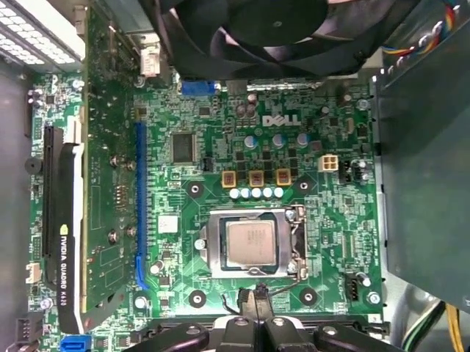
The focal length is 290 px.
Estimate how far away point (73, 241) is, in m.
0.131
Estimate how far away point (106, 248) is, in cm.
14.8
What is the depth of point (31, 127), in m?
0.210
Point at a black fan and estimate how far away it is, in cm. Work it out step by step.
Position in the image: (214, 39)
Edge pixels: (161, 39), (384, 39)
Span in the image = 384 - 161 = 223 px
True span ≈ 9.4 cm
Distance = focal length * true span / span in the image = 290 * 9.4 / 223 = 12.2 cm
